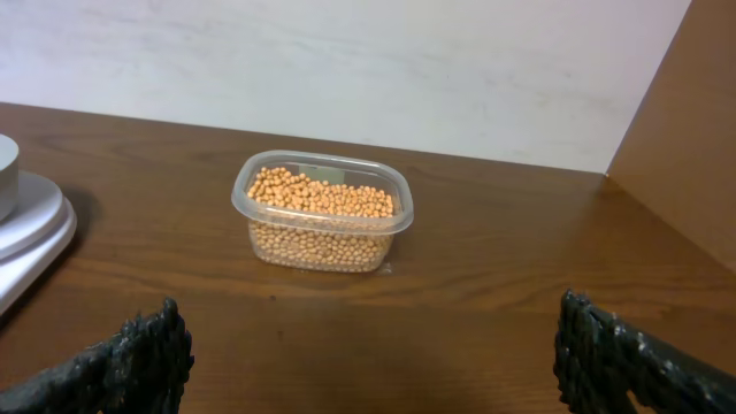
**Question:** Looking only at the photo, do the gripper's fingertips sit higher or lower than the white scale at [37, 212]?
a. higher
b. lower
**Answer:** b

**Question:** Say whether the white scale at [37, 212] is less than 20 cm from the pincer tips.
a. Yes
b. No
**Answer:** b

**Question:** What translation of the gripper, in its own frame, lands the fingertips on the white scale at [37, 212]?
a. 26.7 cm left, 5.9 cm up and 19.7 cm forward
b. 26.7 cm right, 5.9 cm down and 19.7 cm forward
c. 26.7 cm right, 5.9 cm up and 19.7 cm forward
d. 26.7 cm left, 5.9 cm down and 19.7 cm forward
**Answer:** d

